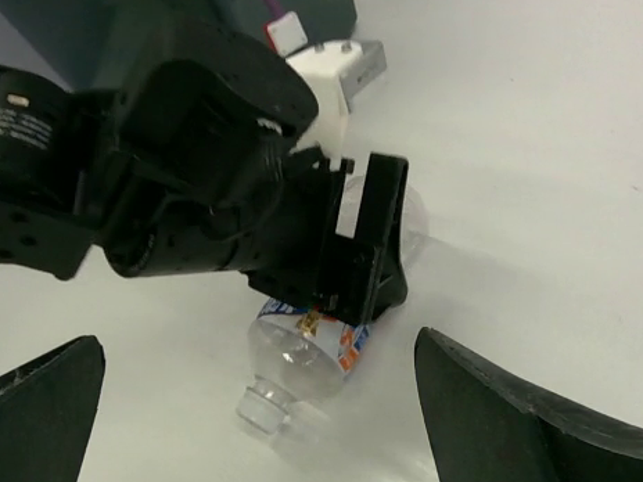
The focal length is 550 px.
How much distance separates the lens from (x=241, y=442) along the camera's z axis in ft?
1.23

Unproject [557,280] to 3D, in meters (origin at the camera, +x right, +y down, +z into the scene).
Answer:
(0.158, 0.027, 0.378)

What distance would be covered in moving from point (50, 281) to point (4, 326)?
6.4 centimetres

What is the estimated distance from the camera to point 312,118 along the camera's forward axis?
8.70 inches

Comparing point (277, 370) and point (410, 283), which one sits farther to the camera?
point (410, 283)

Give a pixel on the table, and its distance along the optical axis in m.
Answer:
[578,146], 0.442 m

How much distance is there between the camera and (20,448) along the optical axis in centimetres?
9.5

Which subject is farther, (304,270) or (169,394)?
(169,394)

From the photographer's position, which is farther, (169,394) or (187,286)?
(187,286)

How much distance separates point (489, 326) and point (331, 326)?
0.11 m

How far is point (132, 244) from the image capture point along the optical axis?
0.23 meters

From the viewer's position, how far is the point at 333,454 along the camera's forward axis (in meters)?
0.35

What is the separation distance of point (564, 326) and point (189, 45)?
0.945 feet

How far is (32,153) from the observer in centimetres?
20.3

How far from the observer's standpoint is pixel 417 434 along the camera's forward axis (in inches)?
13.51

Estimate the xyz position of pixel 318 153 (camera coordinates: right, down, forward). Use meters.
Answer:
(-0.002, -0.047, 0.302)

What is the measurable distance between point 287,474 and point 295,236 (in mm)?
166

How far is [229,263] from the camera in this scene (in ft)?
0.91

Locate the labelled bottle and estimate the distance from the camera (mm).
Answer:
(295, 353), 335 mm
